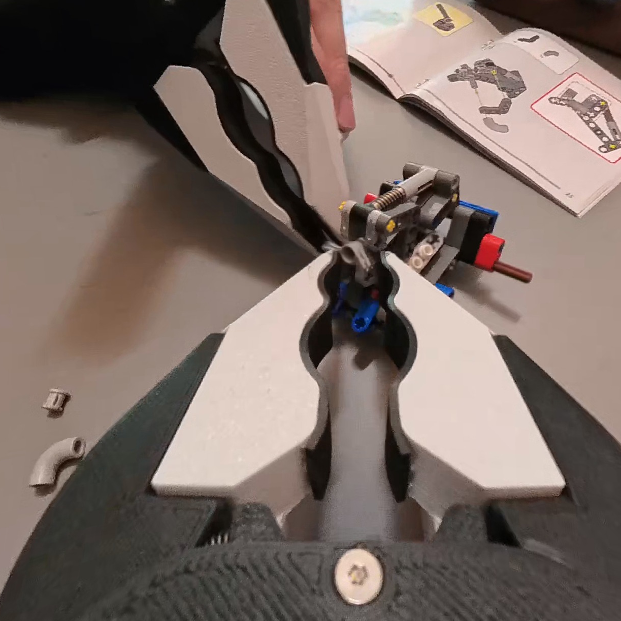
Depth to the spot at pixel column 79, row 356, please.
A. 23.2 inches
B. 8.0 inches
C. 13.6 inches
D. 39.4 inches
B. 8.0 inches

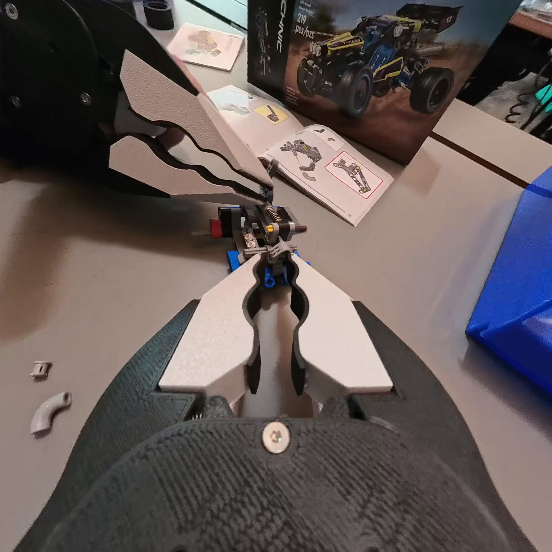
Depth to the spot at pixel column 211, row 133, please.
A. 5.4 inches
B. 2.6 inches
A. 5.4 inches

